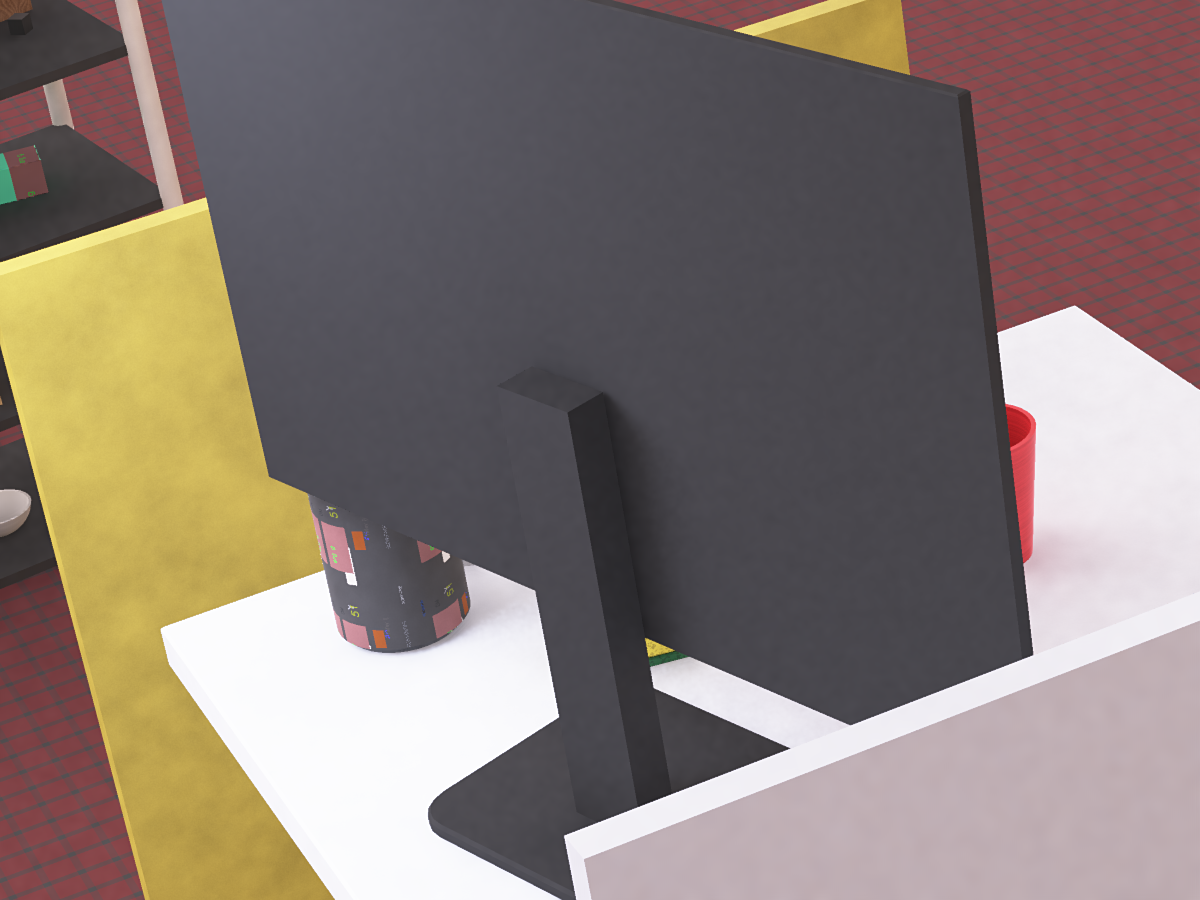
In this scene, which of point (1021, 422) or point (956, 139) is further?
point (1021, 422)

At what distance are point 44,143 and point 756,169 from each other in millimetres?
2351

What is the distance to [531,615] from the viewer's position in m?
2.21

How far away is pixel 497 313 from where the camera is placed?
1888mm

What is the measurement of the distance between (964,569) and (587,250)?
26.2 centimetres

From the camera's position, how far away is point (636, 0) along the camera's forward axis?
16.397 feet

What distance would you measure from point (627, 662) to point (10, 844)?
5.179 ft

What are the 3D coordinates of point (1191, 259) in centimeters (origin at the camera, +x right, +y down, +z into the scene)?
(66.6, -21.4, 404.5)

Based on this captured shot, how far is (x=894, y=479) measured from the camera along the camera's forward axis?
5.579 ft

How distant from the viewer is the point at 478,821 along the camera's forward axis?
2.00 m

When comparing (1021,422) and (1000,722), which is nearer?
(1000,722)

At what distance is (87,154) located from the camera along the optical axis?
12.703ft

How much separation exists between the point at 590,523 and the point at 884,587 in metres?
0.19

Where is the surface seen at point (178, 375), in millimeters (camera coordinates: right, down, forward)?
(-290, -51, 2471)

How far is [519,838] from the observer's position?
1.98 meters

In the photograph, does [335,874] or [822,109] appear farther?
[335,874]

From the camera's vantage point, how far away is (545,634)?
76.38 inches

